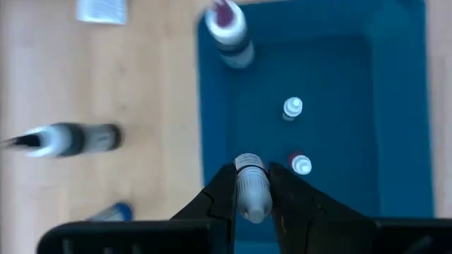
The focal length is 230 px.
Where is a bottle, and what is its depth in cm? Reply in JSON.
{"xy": [224, 17], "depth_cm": 16.9}
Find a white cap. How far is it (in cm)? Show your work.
Location: (300, 164)
Endpoints: (291, 165), (311, 165)
Span in pixels = 311 - 291 = 20 px
Actual span ≈ 1.8 cm
Distance = focal length * actual span / span in pixels = 230 * 1.8 / 20 = 20.7 cm
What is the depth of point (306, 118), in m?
0.259
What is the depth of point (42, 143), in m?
0.200
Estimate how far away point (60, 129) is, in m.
0.213
